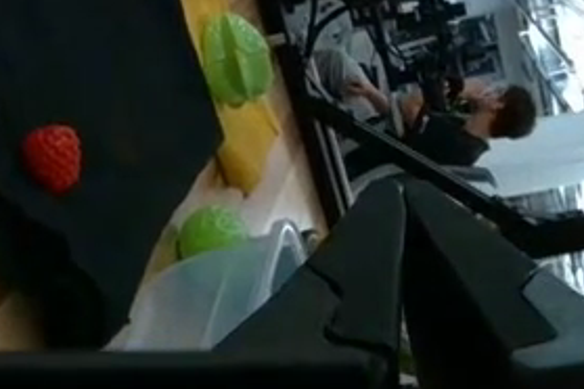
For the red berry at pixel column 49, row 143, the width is 0.021 m.
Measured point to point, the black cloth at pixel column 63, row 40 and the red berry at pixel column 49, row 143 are 0.067 m apart.
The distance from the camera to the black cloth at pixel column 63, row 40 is 0.329 m.
